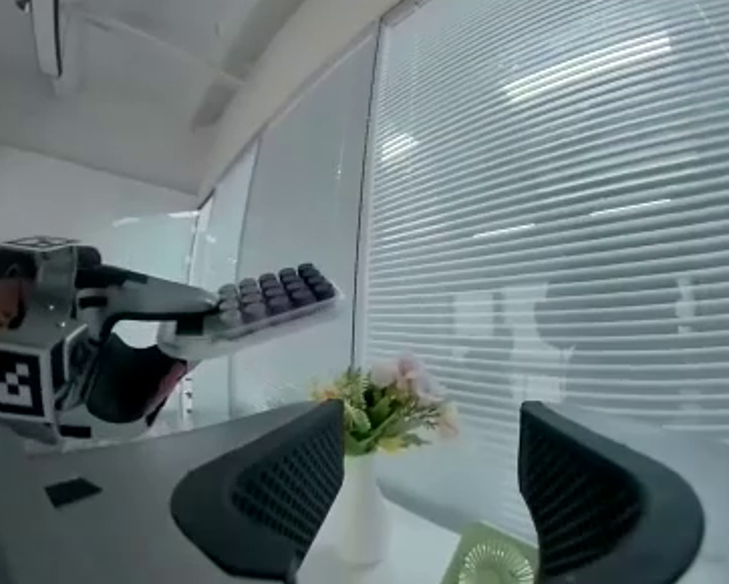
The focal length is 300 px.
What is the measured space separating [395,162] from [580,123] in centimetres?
47.9

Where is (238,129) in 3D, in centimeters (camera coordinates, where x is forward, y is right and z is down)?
(220.0, -104.4, -123.0)

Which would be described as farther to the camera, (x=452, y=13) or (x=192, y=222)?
(x=192, y=222)

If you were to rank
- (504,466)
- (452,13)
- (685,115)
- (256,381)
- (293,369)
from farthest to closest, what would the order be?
(256,381) → (293,369) → (452,13) → (504,466) → (685,115)

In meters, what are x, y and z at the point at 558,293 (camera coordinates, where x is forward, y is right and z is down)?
(0.433, 0.315, 0.009)

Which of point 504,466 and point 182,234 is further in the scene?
point 182,234

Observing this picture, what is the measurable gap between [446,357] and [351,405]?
262 millimetres

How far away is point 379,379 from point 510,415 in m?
0.26

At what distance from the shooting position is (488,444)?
1.713 feet

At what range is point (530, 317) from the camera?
0.47 m

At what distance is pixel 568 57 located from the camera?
1.303 feet

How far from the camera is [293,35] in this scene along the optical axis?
1.69 meters

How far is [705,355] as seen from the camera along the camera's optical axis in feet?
0.84

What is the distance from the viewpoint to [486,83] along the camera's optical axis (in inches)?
21.67

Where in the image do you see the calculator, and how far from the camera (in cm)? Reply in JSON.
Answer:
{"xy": [274, 297], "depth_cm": 23.9}

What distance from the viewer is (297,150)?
1271 millimetres

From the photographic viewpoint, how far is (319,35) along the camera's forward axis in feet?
4.33

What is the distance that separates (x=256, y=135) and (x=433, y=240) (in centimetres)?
167.6
